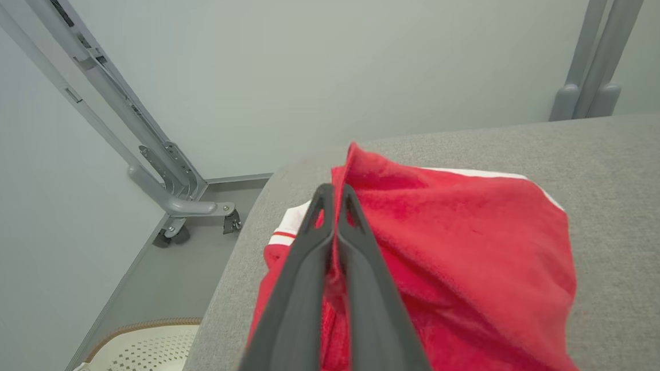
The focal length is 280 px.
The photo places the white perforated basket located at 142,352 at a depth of 54.1 cm.
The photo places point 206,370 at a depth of 23.3 cm.
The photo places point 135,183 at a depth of 71.3 cm.
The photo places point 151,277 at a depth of 79.4 cm.
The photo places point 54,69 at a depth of 54.0 cm.
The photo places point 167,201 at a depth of 78.5 cm.
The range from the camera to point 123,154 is 68.4 cm.
